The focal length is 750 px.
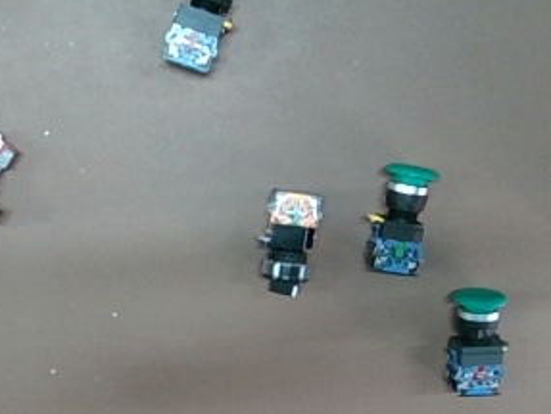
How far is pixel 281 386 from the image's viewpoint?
580 millimetres

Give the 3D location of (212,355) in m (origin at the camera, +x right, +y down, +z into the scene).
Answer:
(-0.050, 0.117, 0.572)

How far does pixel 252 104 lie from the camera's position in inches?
21.93

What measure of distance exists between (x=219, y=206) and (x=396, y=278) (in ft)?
0.481

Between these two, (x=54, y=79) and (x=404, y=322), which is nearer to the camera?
(x=54, y=79)

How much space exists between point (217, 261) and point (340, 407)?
0.153 meters

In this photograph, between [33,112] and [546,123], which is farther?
[546,123]

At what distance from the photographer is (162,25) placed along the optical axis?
0.545 m

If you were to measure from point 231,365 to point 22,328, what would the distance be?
0.545 feet

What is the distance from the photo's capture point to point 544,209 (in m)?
0.587

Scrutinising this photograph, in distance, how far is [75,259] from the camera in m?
0.554

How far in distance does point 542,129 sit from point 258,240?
225 mm

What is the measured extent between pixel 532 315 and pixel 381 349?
0.120m

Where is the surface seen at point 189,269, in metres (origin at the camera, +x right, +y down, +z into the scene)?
(-0.067, 0.048, 0.564)

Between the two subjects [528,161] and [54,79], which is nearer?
[54,79]

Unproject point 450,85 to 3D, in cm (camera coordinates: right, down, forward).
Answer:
(12.5, -8.7, 57.1)

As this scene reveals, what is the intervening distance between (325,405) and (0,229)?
0.288m

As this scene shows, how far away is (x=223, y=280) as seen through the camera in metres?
0.567

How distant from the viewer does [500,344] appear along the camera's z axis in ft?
1.863

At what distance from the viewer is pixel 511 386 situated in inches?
23.60

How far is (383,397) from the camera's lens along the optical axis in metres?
0.589
